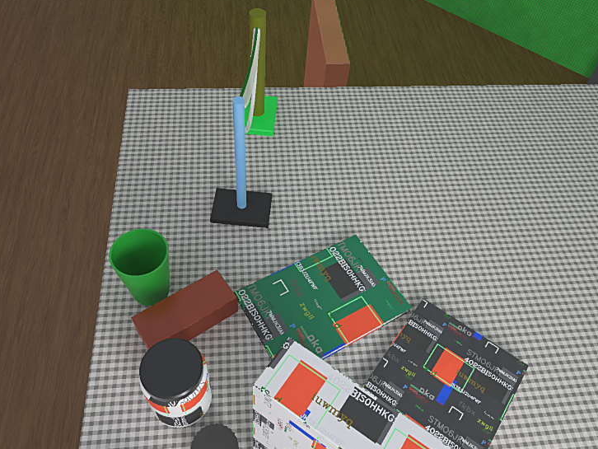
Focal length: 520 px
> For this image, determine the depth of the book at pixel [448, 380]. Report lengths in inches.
28.4 inches
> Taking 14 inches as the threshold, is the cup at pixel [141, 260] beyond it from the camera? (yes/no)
Yes
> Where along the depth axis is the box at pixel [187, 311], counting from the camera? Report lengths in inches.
28.4 inches
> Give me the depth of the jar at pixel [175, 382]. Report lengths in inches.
23.5 inches
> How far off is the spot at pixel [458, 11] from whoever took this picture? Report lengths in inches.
100.1 inches
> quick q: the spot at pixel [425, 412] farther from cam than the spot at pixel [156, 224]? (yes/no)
No
